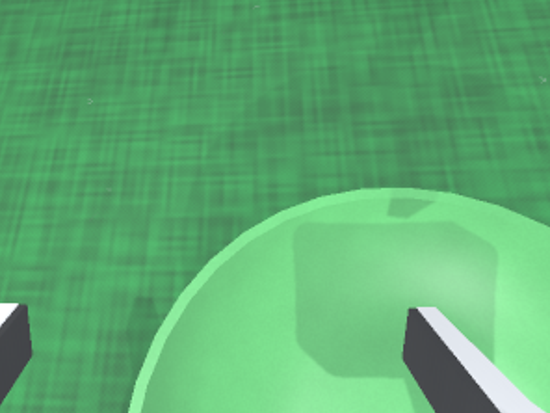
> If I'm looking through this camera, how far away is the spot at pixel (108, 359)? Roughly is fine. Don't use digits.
Fourteen centimetres.
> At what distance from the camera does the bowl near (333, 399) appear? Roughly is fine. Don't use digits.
Fourteen centimetres.
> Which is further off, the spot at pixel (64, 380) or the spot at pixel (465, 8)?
The spot at pixel (465, 8).
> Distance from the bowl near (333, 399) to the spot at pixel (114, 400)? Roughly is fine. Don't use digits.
Seven centimetres.
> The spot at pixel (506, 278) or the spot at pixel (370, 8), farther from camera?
The spot at pixel (370, 8).
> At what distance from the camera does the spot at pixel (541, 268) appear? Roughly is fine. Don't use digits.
Thirteen centimetres.
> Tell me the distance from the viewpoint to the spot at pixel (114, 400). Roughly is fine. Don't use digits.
Fourteen centimetres.
